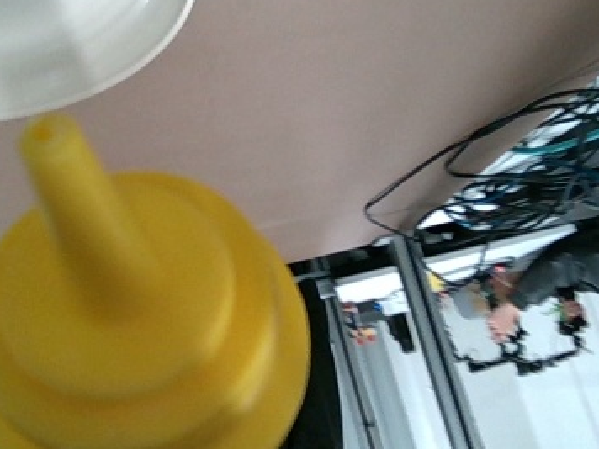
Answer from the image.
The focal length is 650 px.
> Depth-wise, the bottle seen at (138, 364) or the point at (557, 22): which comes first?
The bottle seen at (138, 364) is nearer the lens.
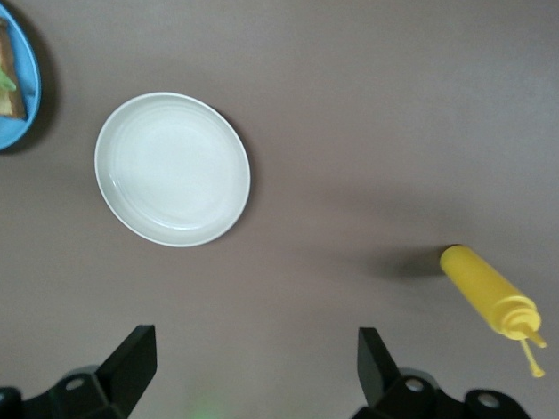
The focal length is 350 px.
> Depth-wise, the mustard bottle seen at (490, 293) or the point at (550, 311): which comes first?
The mustard bottle seen at (490, 293) is nearer the lens.
